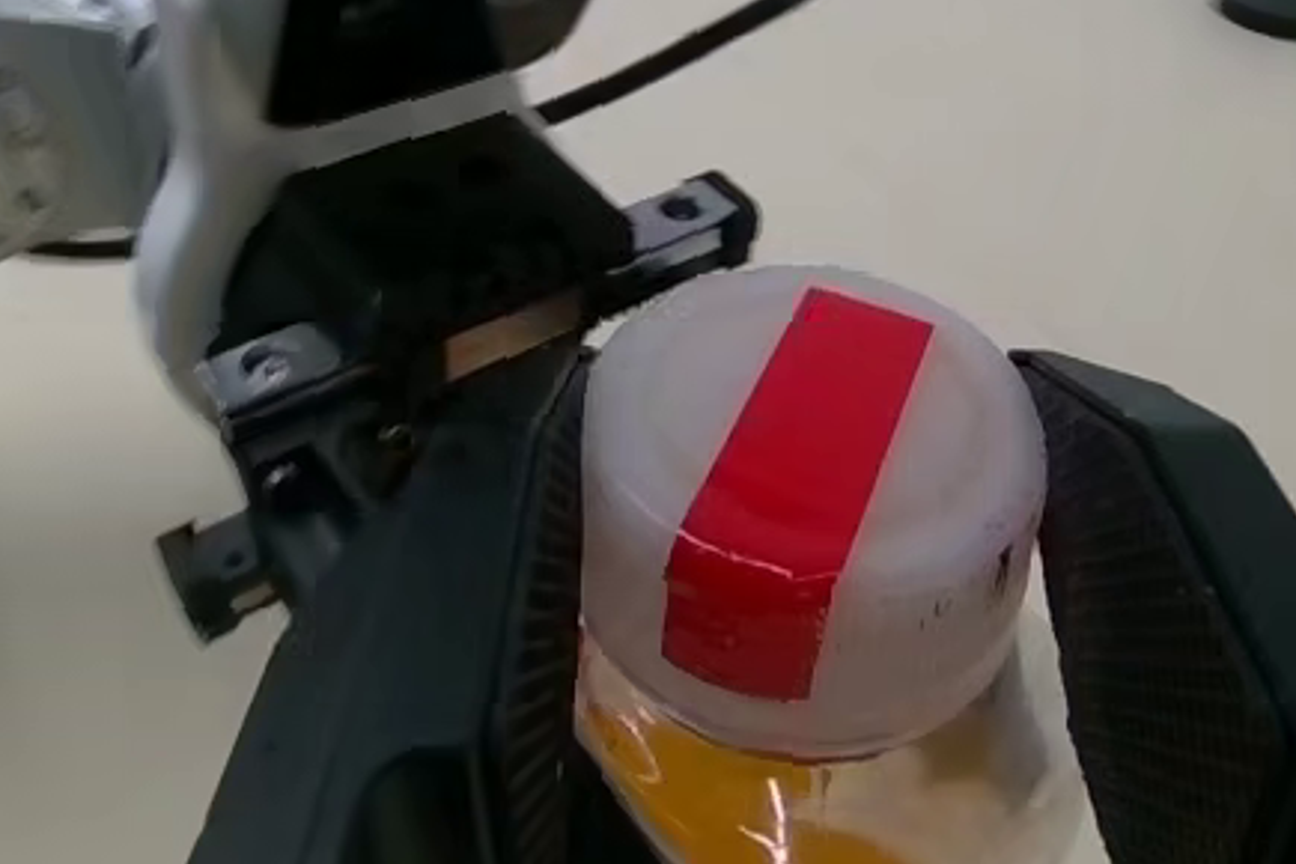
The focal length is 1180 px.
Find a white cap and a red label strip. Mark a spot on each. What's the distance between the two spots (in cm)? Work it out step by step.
White cap: pixel (820, 466), depth ~ 8.8 cm
Red label strip: pixel (773, 519), depth ~ 8.4 cm
Offset in the image plane ~ 0.5 cm
Depth offset = 8.8 - 8.4 = 0.4 cm
Distance = sqrt(offset in the image plane**2 + depth offset**2) = sqrt(0.5**2 + 0.4**2) = 0.6 cm
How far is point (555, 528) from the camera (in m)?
0.079
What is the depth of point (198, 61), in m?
0.141
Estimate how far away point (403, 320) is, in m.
0.140
